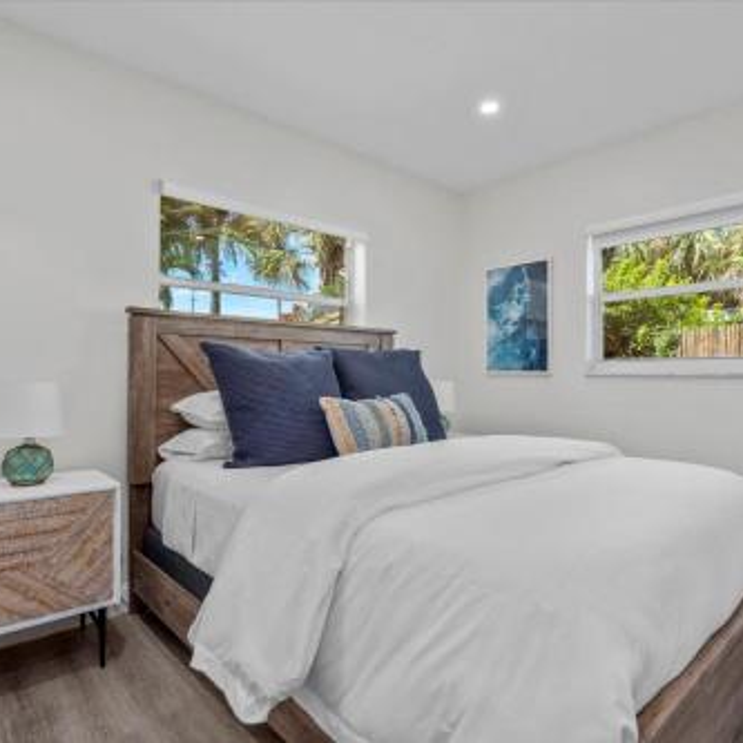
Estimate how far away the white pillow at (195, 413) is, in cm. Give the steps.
Edges: (170, 410), (224, 410)
Physical size ≈ 24.2 cm
Apparent size = 224 − 170 = 54 px
Focal length ≈ 540 px
Depth = focal length × physical size ÷ apparent size = 540 × 24.2 ÷ 54 = 242.0 cm
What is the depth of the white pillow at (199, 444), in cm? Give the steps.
Edges: (159, 446), (232, 449)
Physical size ≈ 32.4 cm
Apparent size = √((232 − 159)² + (449 − 446)²) = 73 px
Depth = focal length × physical size ÷ apparent size = 540 × 32.4 ÷ 73 = 239.7 cm
